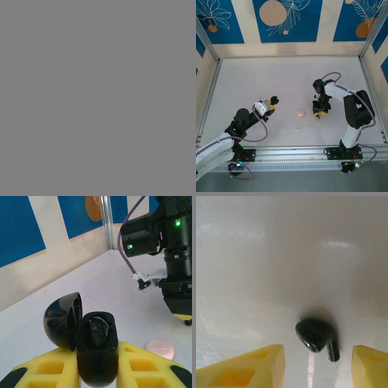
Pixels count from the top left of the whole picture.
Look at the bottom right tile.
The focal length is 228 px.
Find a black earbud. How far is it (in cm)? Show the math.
Pixel: (317, 335)
Edges: (312, 351), (327, 321)
Apparent size = √((327 − 312)² + (351 − 321)²) = 34 px
Physical size ≈ 1.5 cm
Depth = focal length × physical size ÷ apparent size = 228 × 1.5 ÷ 34 = 10.1 cm
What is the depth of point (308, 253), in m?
0.084
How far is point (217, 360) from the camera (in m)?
0.143
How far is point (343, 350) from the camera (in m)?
0.120
